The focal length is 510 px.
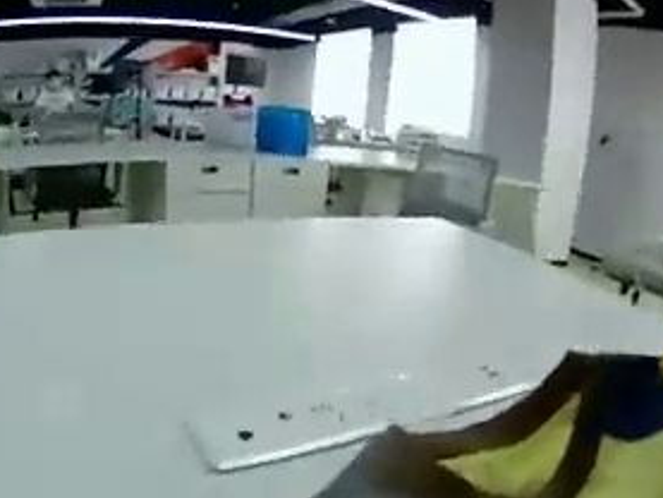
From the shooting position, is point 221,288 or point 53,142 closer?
point 221,288

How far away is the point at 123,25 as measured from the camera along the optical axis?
5933mm

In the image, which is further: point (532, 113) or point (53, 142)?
point (532, 113)

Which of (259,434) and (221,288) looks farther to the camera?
(221,288)

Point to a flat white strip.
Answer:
[367,422]

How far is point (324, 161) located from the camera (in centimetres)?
252.5

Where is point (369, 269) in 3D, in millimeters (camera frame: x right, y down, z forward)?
(53, 27, 693)

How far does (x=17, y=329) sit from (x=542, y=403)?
42.6 centimetres

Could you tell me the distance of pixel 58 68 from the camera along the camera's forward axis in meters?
5.420

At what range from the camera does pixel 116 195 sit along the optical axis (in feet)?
9.657

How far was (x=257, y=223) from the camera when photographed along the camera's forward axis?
890mm

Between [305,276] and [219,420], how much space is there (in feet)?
1.096

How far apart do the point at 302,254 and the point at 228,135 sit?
7.685ft

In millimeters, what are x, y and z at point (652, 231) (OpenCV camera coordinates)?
(3195, -312, 4292)

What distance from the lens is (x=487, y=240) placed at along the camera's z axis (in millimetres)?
1015

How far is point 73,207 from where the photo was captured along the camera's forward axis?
9.134 feet

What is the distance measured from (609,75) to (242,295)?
17.828 feet

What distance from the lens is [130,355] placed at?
38.1cm
